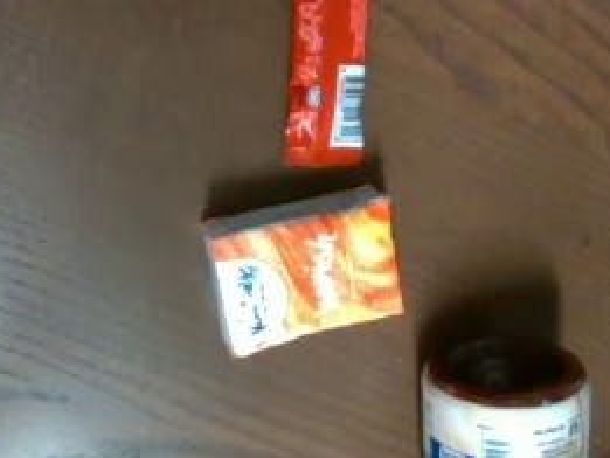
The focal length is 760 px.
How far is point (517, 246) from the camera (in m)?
0.34
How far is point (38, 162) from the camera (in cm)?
29.8
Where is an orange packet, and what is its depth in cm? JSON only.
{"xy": [302, 255], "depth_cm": 29.3}
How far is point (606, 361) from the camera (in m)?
0.37
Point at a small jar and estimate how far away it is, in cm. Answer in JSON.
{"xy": [505, 389], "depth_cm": 30.3}
